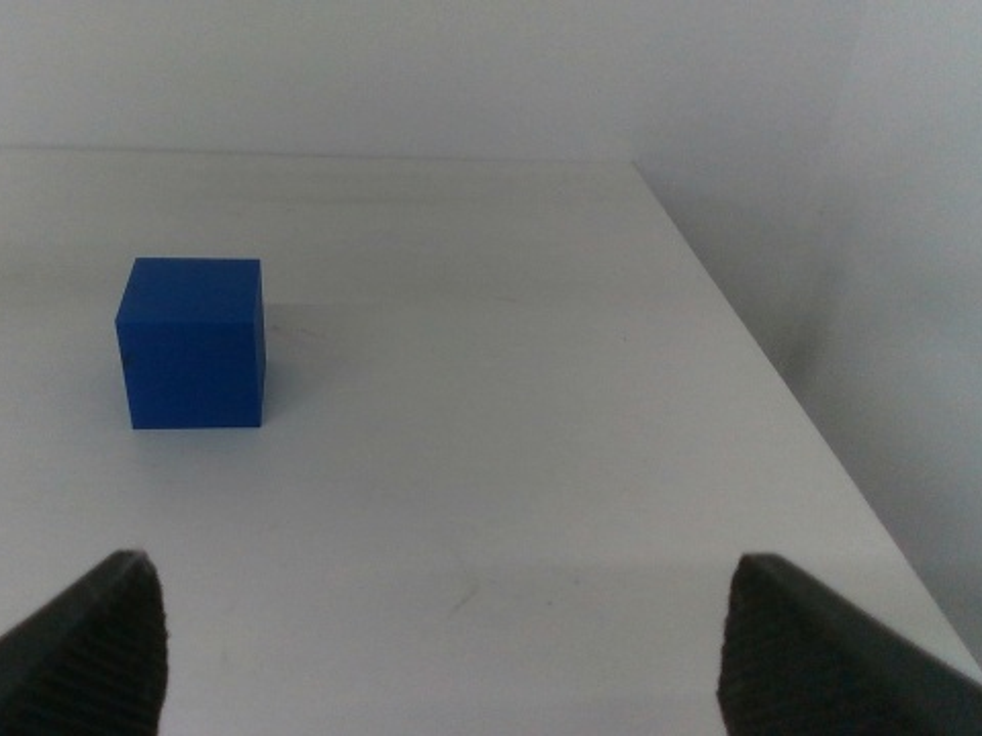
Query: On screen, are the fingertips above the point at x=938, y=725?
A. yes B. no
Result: A. yes
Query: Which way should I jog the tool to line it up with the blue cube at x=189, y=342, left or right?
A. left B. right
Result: A. left
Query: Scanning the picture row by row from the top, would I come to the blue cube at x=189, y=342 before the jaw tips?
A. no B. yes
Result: B. yes
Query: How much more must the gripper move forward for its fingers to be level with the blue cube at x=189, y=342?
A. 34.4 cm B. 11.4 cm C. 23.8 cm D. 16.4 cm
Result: C. 23.8 cm
